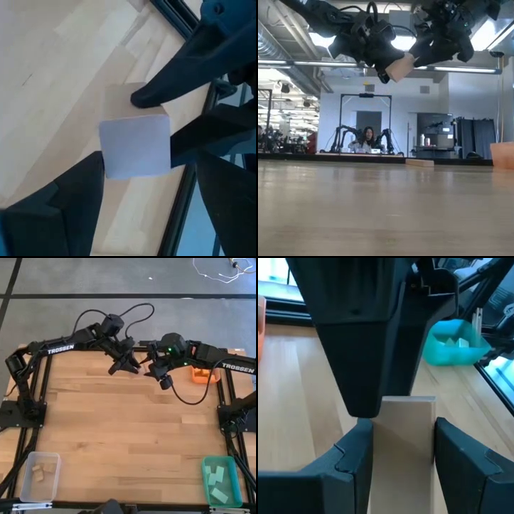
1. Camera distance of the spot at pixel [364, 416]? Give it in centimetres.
9.5
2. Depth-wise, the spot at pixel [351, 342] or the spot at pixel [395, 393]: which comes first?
spot at pixel [351, 342]
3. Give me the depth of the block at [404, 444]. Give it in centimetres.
10.3
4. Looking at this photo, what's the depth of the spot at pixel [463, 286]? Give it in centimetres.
62.9
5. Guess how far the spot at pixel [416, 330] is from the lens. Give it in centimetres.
14.1
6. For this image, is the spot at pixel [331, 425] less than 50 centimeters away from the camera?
yes
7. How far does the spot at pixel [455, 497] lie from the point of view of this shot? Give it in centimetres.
7.8
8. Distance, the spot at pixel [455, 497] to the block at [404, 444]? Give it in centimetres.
3.2
